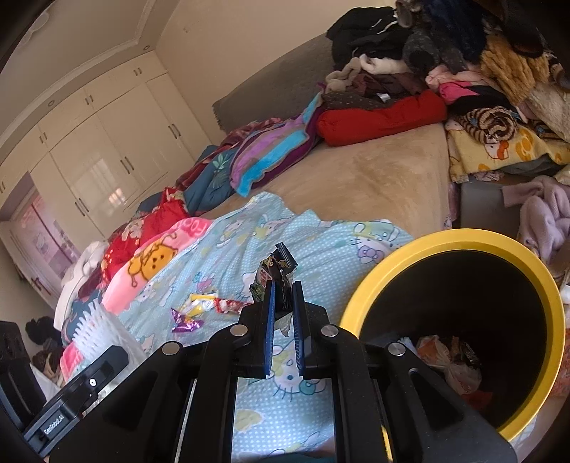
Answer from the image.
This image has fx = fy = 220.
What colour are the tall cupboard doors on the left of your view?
White or cream
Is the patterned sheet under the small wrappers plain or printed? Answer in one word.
Printed
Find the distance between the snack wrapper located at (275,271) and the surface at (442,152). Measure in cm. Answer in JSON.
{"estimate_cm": 72.7}
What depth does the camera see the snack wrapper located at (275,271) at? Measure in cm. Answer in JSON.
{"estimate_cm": 12.3}
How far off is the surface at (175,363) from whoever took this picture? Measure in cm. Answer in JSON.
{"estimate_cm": 5.7}
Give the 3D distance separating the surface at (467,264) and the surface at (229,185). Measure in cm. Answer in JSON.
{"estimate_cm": 95.4}
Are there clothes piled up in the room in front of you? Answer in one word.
Yes
